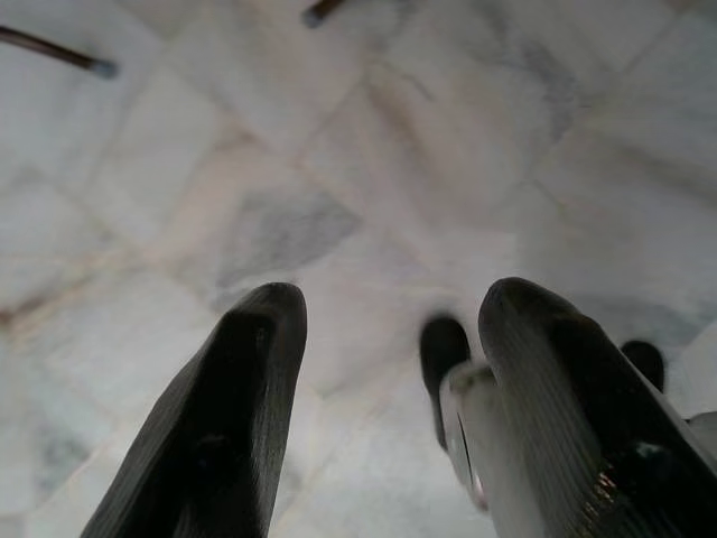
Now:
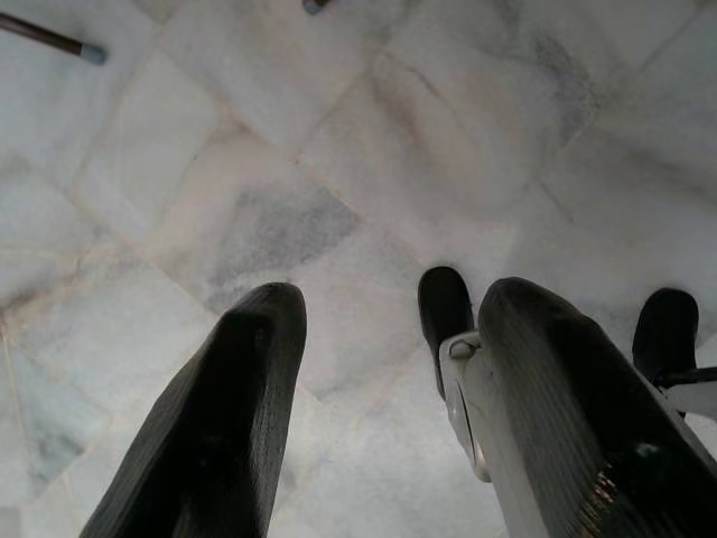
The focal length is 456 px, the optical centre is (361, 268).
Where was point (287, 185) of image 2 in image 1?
[289, 189]
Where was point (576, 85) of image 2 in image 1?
[564, 89]
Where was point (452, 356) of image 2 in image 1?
moved
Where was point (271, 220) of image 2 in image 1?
[274, 223]
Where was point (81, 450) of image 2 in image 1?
[85, 455]
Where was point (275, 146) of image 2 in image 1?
[277, 152]
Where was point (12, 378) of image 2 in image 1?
[19, 384]
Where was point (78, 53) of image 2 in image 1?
[88, 67]
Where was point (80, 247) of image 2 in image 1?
[87, 253]
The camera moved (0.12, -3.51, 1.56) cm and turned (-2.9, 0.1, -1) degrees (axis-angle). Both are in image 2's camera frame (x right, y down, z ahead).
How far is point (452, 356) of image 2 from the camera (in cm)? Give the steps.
In image 1: it moved, so can't triangulate
Depth by eye ≈ 32.7 cm
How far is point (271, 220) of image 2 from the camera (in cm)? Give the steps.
In image 1: (274, 223)
Lens distortion: small
Corrected for the turn = (274, 223) rotated by (2.9, -0.1, 1) degrees = (274, 198)
Disparity in y = 198 - 220 = -22 px
Pixels from centre = 198 - 268 = -70 px
Depth = (focal length · move down - pixels from centre · move ahead) / disparity = (456 · (-3.51) - (-70) · 1.56) / (-22) = (-1600.56 - (-109.2)) / (-22) = -1491.36 / (-22) = 67.8 cm
